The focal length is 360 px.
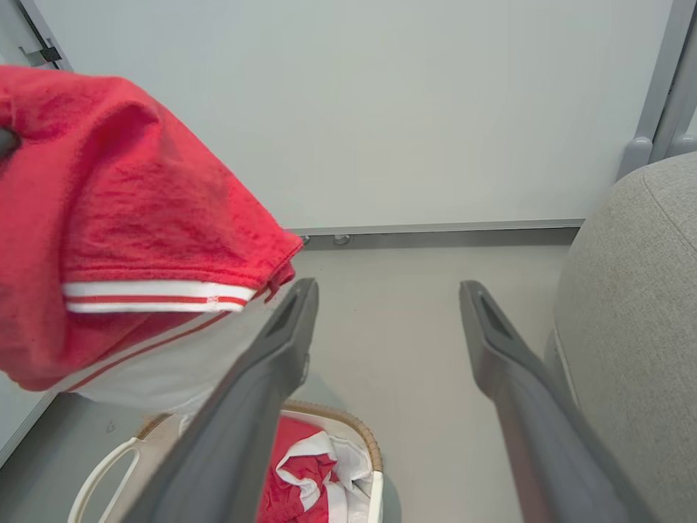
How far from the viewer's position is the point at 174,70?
621 millimetres

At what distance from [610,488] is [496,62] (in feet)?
1.947

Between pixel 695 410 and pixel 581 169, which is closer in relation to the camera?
pixel 695 410

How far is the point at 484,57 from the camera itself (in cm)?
50.7

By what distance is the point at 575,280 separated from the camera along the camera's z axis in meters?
0.373

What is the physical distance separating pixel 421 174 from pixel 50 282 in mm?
588

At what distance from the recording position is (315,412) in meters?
0.405

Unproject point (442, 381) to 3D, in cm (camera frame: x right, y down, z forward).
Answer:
(14.9, 19.0, 55.2)

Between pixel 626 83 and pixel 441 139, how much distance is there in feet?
0.924

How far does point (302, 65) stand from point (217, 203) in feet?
1.555

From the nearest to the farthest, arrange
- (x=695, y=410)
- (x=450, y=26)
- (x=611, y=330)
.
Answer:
(x=695, y=410) < (x=611, y=330) < (x=450, y=26)

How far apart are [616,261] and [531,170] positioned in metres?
0.356

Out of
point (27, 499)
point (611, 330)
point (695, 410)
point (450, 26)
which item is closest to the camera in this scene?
point (695, 410)

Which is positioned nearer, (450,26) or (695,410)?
(695,410)

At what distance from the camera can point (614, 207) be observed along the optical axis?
32.9 cm

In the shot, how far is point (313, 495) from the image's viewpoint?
15.21 inches

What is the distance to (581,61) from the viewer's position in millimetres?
482

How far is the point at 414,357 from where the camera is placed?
59.4 centimetres

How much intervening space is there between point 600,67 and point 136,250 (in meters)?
0.623

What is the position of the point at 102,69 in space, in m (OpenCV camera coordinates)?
(-0.433, -0.338, 0.642)

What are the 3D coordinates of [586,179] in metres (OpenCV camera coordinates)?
(0.419, -0.144, 0.594)

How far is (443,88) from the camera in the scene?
1.803ft

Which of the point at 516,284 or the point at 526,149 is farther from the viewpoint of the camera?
the point at 516,284
